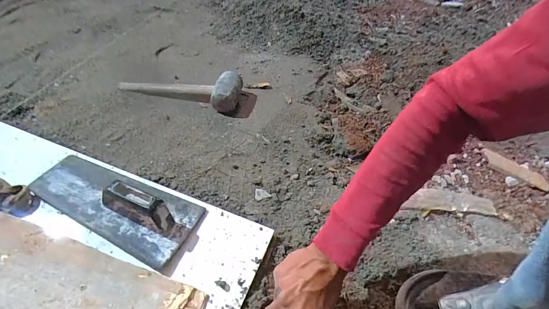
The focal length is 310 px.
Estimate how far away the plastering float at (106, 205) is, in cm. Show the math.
Edge pixels: (56, 164), (183, 241)
True size ≈ 24.0 cm
Size in pixels = √((183 − 56)² + (241 − 164)²) = 149 px
Depth = focal length × true size ÷ size in pixels = 310 × 24.0 ÷ 149 = 49.9 cm
